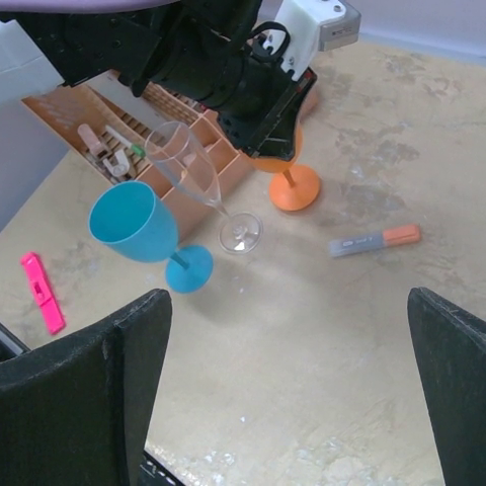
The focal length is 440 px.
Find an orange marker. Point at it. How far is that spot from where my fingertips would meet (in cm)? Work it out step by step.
Where the fingertips would meet: pixel (288, 295), depth: about 15.0 cm
Orange marker: pixel (403, 235), depth: about 55.4 cm
Forward = object depth - fingertip depth = 55.4 - 15.0 = 40.4 cm
Right of the fingertips: about 14.0 cm
Down from the fingertips: about -3.4 cm
Total distance = sqrt(forward^2 + right^2 + down^2) = sqrt(40.4^2 + 14.0^2 + (-3.4)^2) = 42.9 cm
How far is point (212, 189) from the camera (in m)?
0.522
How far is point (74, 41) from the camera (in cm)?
27.9
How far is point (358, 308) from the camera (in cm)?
54.6
